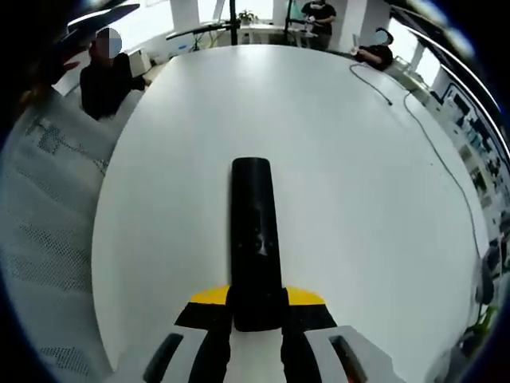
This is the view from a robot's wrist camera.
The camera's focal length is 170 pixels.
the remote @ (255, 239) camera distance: 12 centimeters
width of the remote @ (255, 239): 4 centimeters
